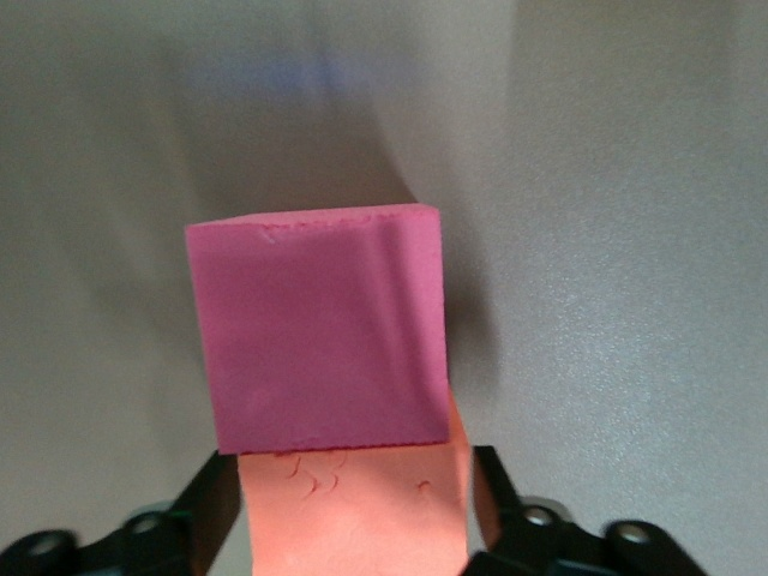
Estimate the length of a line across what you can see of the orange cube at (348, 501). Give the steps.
Physical size ≈ 6.0 cm
Opposite edges: (248, 515), (468, 485)
Apparent size = √((468 − 248)² + (515 − 485)²) = 222 px
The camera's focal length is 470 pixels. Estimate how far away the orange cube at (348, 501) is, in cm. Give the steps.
Depth = focal length × physical size / apparent size = 470 × 6.0 / 222 = 12.7 cm
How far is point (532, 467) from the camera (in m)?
0.181
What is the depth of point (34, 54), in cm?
16.7
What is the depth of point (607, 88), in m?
0.149
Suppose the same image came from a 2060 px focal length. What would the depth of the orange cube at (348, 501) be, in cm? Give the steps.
Depth = focal length × physical size / apparent size = 2060 × 6.0 / 222 = 55.7 cm
